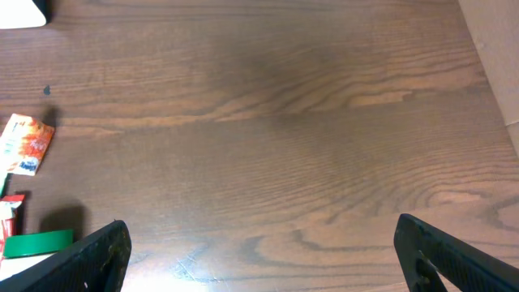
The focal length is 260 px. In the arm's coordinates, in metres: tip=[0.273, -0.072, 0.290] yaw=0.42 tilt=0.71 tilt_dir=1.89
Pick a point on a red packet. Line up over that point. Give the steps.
Red packet: pixel (11, 201)
Going straight down, the gripper lands at: (241, 225)
Gap right in the image ≈ -0.311 m
Gap up in the image ≈ 0.030 m
Image right, in the arm's axes = (cos(yaw), sin(yaw)) = (cos(0.42), sin(0.42)) = (0.913, 0.408)
Image up, in the arm's axes = (-sin(yaw), cos(yaw)) = (-0.408, 0.913)
Move = gap right · image right + gap up · image up = -0.311 · (0.913, 0.408) + 0.030 · (-0.408, 0.913) = (-0.296, -0.099) m
Goal = tip + move = (0.273, -0.072) + (-0.296, -0.099) = (-0.023, -0.171) m
Distance to move = √((-0.296)² + (-0.099)²) = 0.312 m
Lined up before moving (within 0.02 m)? 0.312 ≥ 0.02, so no
